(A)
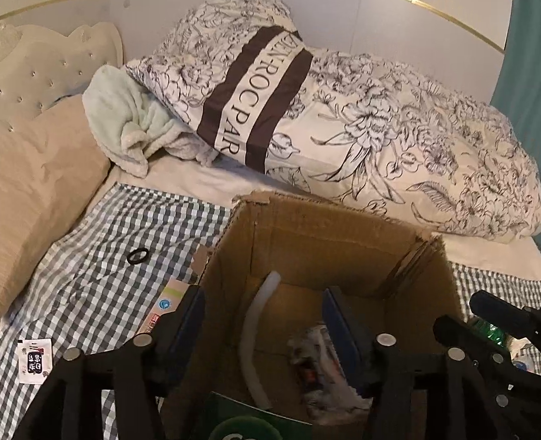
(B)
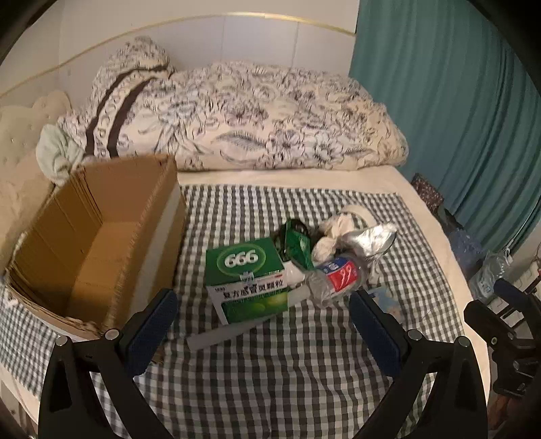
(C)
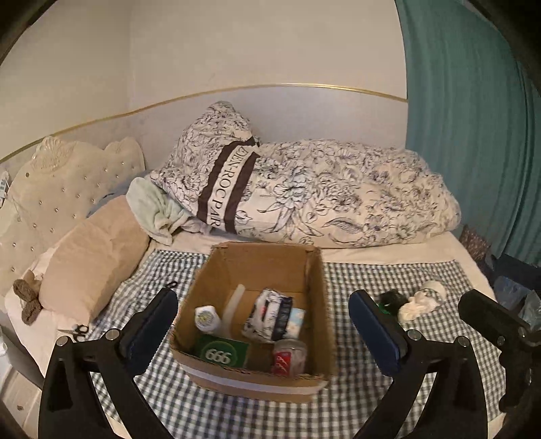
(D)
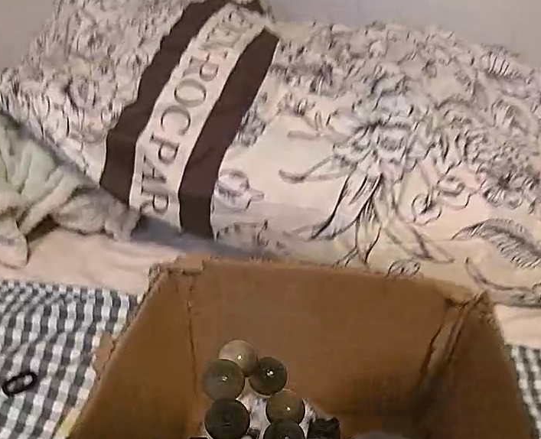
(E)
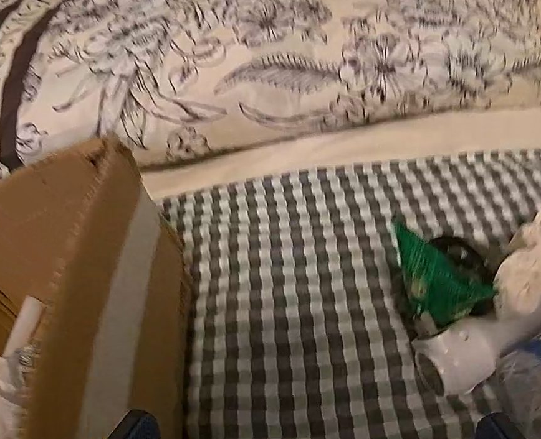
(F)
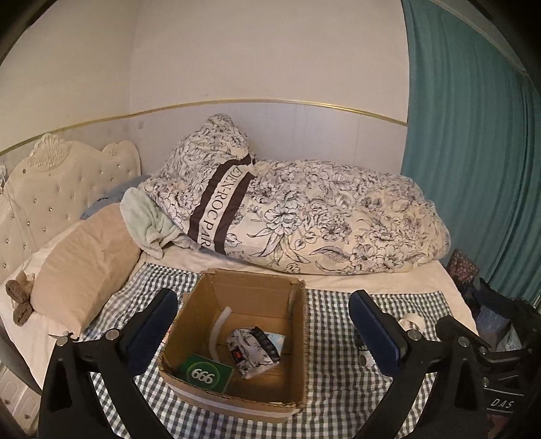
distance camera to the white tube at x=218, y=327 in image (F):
45.6 cm
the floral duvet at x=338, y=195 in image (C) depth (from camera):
61.8 cm
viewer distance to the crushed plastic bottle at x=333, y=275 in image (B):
27.2 cm
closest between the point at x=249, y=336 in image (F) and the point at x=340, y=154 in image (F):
the point at x=249, y=336 in image (F)
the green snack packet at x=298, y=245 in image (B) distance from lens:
27.8 cm
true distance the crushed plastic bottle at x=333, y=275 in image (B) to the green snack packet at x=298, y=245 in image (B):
6.6 cm
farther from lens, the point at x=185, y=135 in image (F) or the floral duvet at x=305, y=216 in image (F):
the point at x=185, y=135 in image (F)
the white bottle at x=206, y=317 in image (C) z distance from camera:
32.2 cm
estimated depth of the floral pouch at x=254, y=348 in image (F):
38.5 cm
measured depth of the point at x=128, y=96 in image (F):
119.6 cm
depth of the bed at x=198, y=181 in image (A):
50.8 cm
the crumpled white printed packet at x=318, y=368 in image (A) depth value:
22.1 cm
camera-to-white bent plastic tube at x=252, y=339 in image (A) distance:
27.3 cm
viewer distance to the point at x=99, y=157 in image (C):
101.9 cm
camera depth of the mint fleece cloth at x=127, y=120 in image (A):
45.0 cm
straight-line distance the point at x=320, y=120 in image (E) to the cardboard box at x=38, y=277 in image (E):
33.3 cm
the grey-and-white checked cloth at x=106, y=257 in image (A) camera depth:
33.2 cm
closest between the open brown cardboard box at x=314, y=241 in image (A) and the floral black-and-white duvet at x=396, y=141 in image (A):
the open brown cardboard box
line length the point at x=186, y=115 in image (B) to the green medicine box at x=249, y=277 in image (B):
44.3 cm
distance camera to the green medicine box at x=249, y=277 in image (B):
22.2 cm
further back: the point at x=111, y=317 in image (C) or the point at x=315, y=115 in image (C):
the point at x=315, y=115 in image (C)
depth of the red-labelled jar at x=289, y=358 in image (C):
29.4 cm
